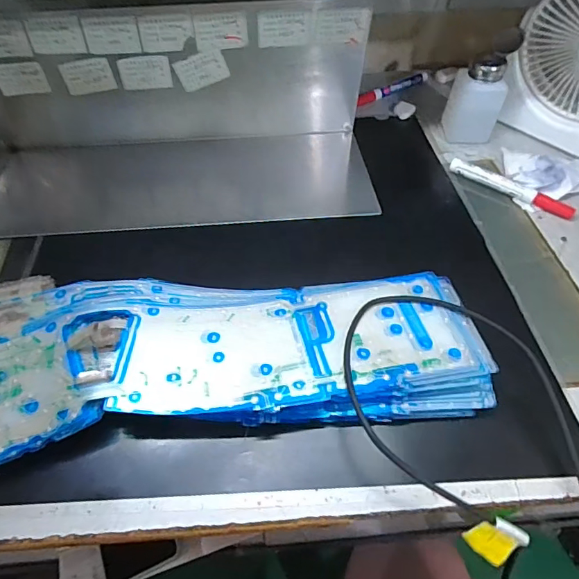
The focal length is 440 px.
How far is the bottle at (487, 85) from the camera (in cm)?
55.3
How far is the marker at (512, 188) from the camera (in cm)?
51.1
